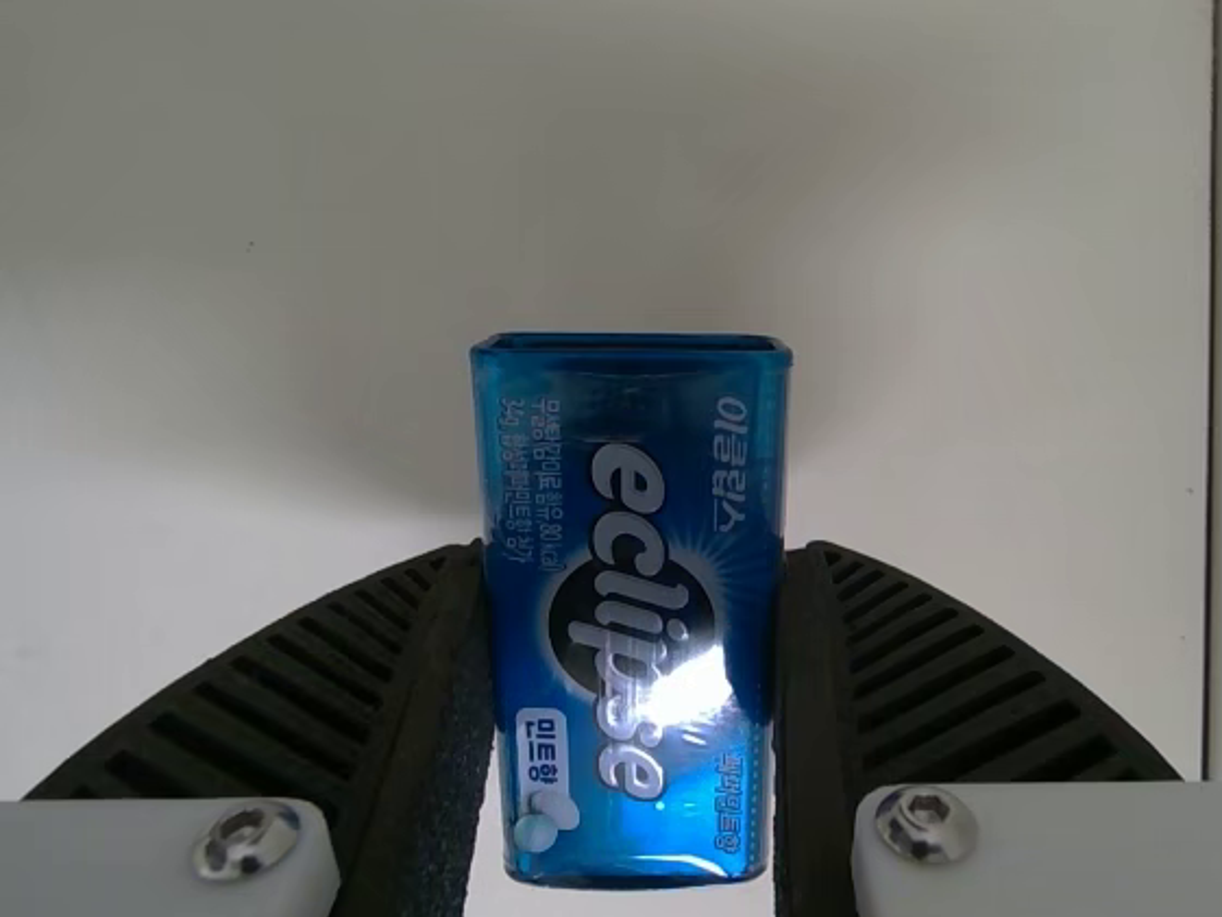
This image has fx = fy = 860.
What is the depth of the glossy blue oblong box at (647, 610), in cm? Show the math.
Real span ≈ 3.5 cm
Edge pixels: (493, 610), (774, 610)
Span in pixels = 774 − 493 = 281 px
Depth = focal length × real span / span in pixels = 860 × 3.5 / 281 = 10.7 cm
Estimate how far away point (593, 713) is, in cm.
10.9
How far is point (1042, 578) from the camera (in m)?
0.179
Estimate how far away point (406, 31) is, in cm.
13.8
